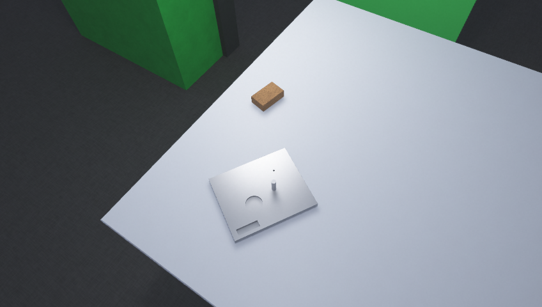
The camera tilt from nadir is 33°.
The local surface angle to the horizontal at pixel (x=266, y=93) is 0°.
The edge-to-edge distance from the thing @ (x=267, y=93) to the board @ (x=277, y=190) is 0.142 meters.
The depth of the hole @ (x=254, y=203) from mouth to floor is 0.005 meters.
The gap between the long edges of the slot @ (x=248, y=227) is 0.016 meters.
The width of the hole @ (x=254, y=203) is 0.041 meters.
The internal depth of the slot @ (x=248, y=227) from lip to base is 0.007 meters.
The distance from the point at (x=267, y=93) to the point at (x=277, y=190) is 0.297 meters.
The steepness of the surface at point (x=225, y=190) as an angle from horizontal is 0°.
